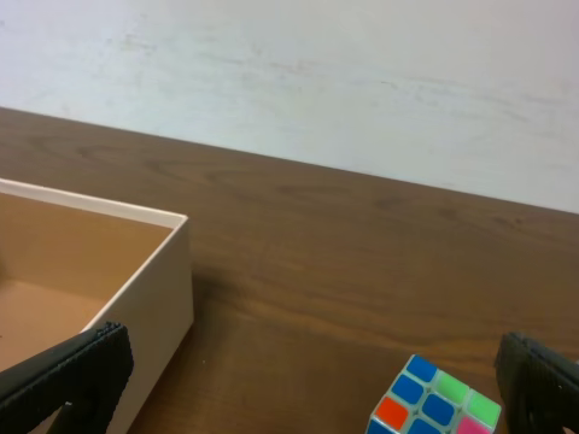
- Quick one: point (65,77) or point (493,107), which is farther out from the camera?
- I think point (65,77).
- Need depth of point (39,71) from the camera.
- Its depth is about 664 millimeters.
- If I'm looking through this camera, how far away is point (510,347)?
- It's about 85 millimeters away.
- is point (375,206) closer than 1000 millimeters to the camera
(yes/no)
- Yes.
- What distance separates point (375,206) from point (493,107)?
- I get 207 millimeters.
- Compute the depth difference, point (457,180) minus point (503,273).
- Point (457,180) sits 152 millimeters further back.
